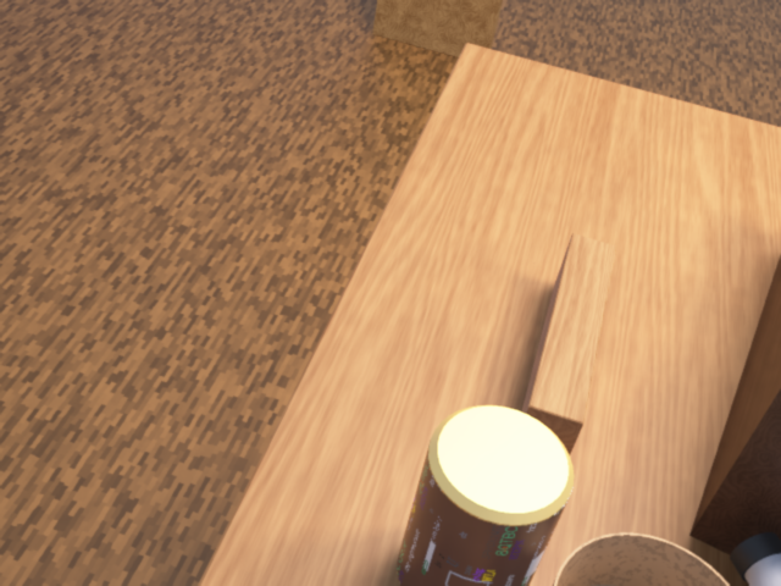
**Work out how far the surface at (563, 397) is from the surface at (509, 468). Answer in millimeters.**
133 millimeters

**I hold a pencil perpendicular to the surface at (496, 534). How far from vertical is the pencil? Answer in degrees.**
90°

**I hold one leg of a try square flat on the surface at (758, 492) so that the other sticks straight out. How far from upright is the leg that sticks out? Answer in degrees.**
90°

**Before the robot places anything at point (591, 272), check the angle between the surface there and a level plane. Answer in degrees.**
0°

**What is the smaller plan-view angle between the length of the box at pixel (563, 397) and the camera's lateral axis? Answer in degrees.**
73°

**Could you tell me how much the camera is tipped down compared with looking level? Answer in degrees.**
41°

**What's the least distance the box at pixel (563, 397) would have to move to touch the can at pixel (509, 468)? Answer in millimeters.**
59 millimeters

